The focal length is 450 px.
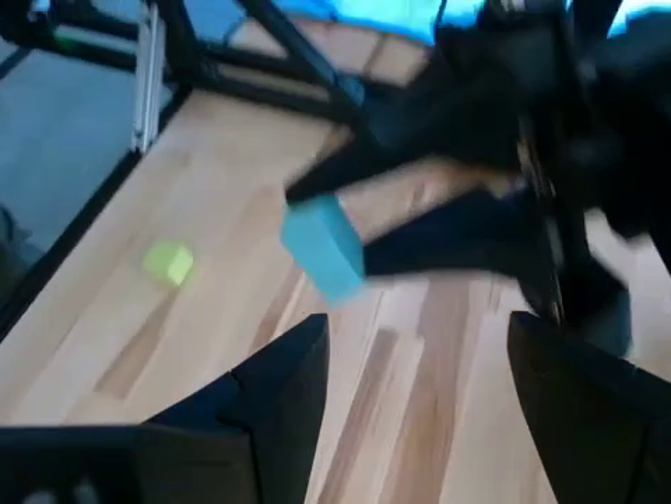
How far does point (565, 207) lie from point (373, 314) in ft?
0.924

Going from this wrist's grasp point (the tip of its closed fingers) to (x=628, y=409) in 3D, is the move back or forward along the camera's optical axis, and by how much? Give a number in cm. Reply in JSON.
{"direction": "back", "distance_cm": 4.9}

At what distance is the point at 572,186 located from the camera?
0.460 feet

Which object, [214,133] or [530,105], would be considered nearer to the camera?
[530,105]

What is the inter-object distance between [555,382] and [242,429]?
5.5 cm

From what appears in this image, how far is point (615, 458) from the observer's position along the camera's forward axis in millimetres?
62

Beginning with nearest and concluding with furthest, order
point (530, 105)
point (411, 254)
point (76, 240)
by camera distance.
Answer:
1. point (530, 105)
2. point (411, 254)
3. point (76, 240)

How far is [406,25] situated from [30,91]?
5.969 ft

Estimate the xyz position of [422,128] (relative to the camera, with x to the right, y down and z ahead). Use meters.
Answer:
(0.026, -0.037, 0.134)

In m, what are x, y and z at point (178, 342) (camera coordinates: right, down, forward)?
(-0.139, 0.080, 0.419)

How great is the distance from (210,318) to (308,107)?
10.71 inches

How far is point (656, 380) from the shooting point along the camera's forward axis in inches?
2.60

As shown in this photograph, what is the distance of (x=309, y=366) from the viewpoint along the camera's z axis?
8.6cm

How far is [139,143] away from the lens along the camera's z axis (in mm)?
541

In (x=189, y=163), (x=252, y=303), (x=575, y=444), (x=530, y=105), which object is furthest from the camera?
(x=189, y=163)

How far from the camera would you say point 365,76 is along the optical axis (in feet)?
1.851

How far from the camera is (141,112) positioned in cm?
53.3

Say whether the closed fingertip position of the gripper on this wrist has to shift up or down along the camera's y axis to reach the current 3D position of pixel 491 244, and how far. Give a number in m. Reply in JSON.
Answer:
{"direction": "up", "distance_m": 0.021}

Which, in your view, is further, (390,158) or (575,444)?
(390,158)

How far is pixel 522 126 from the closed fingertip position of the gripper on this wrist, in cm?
6.8

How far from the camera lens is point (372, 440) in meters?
0.365

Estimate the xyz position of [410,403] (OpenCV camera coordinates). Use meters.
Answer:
(0.063, 0.127, 0.375)

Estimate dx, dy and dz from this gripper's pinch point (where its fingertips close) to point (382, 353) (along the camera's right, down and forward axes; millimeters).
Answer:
(21, 71, 292)

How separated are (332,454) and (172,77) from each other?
1.533ft

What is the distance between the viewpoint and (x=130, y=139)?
0.544 metres

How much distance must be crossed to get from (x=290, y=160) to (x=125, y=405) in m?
0.289

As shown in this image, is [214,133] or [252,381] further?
[214,133]
